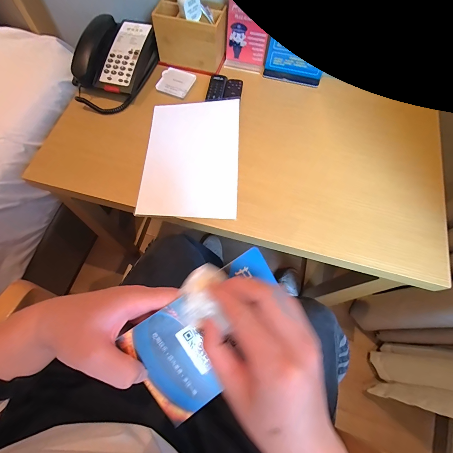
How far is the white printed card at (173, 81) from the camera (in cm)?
66.9
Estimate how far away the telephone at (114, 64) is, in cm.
65.0
